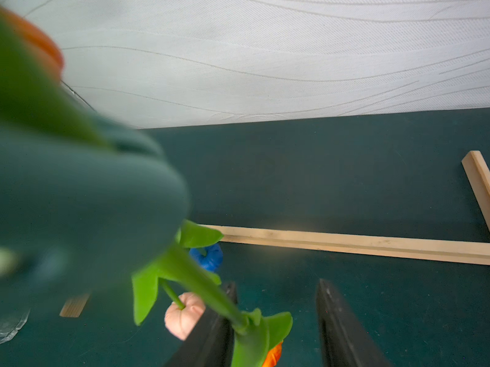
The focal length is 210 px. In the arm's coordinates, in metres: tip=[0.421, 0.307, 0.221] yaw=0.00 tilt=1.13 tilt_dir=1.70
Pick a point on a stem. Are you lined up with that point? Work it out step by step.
Stem: pixel (219, 306)
Going straight down, the gripper lands at: (314, 327)
Error right in the image ≈ -0.010 m
Error up in the image ≈ -0.008 m (measured parallel to the ground, though from here the point appears above the landing spot)
Image right, in the arm's axes = (cos(yaw), sin(yaw)) = (cos(0.00), sin(0.00)) = (1.000, 0.000)
Image up, in the arm's axes = (-sin(yaw), cos(yaw)) = (0.000, 1.000)
Move = error right × image right + error up × image up = -0.010 × (1.000, 0.000) + (-0.008) × (0.000, 1.000) = (-0.010, -0.008) m
Goal = tip + move = (0.421, 0.307) + (-0.010, -0.008) = (0.411, 0.299) m
Distance to move = √((-0.010)² + (-0.008)²) = 0.013 m
Lined up (within 0.02 m)? 0.013 < 0.02, so yes
